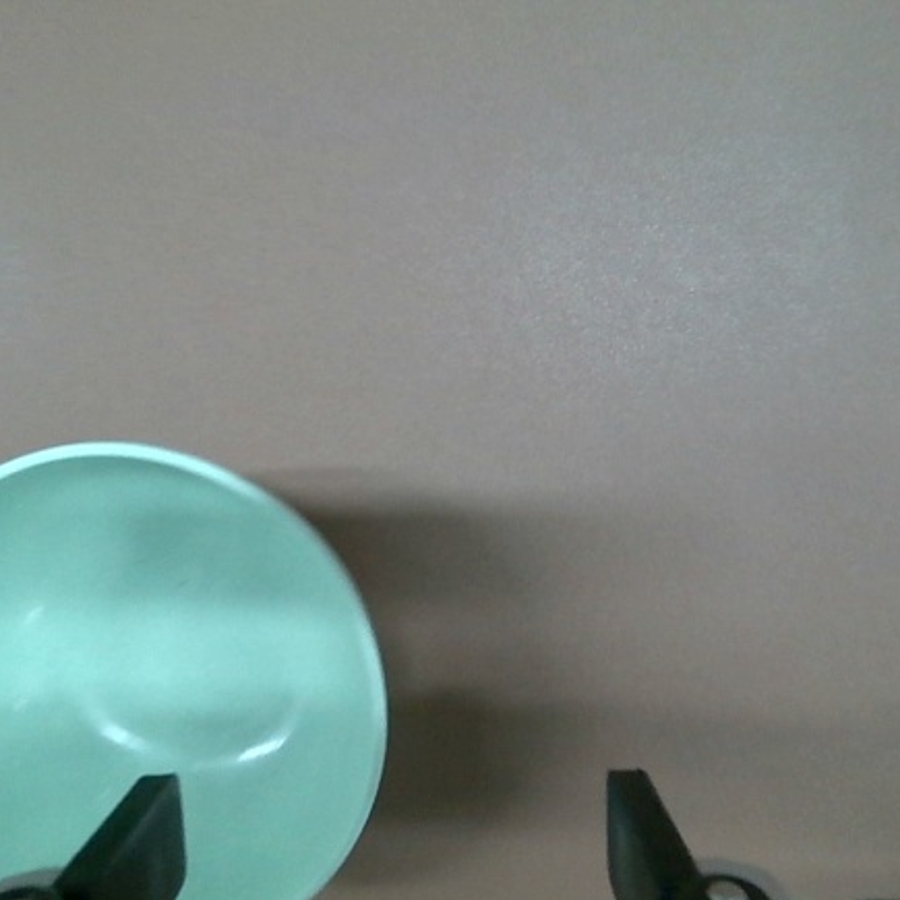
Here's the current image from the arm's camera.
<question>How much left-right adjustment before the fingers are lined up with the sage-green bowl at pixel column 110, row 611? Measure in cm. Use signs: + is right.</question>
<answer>-9.5</answer>
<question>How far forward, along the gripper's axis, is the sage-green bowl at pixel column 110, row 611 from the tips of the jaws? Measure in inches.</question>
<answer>3.5</answer>
